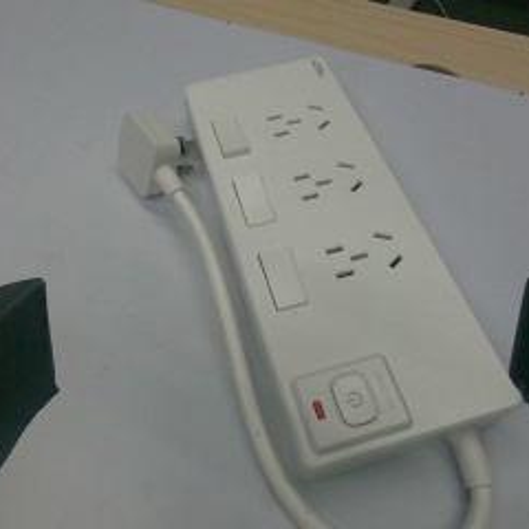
Prompt: Does the power strip @ (382, 369) have a width larger than 4 cm?
Options: No | Yes
Response: Yes

Prompt: What's the camera depth reading for the small white plug @ (148, 144)?
Options: 23.9 cm | 14.9 cm
Response: 23.9 cm

